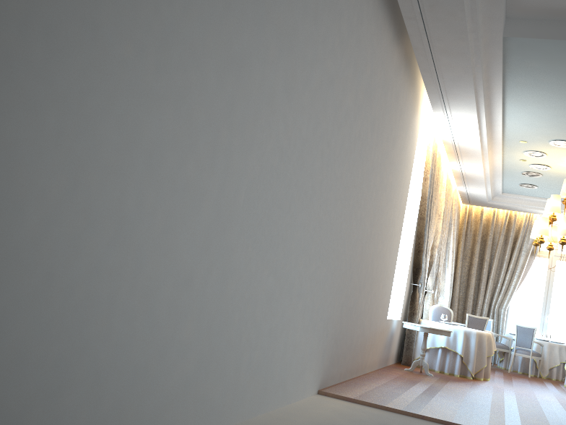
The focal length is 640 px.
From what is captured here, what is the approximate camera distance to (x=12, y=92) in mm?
2233

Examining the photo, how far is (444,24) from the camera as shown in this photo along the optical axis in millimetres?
6822

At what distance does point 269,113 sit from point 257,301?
4.43 ft

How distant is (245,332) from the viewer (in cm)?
453

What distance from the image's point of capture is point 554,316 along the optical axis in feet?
73.6

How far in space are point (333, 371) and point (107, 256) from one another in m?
4.68

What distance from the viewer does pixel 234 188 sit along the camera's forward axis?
4017mm

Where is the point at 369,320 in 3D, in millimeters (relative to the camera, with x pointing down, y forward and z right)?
(1460, 8643, 1179)

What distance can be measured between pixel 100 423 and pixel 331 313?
12.8ft

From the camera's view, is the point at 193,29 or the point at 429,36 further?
the point at 429,36

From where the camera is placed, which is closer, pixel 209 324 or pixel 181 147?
pixel 181 147

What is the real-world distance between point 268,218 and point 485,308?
1341cm

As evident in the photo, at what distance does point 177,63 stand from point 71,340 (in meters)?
1.39

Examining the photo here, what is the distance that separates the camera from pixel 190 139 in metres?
3.41

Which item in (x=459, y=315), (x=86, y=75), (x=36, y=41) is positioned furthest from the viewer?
(x=459, y=315)

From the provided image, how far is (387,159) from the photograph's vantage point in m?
8.21

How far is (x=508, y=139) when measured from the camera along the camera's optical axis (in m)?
11.4

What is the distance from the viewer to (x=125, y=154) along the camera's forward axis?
2.89 meters

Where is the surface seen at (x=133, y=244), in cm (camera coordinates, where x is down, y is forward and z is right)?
(15, 306, -70)

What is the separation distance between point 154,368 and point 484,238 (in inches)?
596

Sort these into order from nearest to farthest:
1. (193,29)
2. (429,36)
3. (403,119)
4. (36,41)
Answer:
(36,41)
(193,29)
(429,36)
(403,119)

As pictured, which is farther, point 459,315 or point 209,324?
point 459,315

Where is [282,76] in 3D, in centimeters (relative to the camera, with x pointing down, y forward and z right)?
(-95, 448, 0)
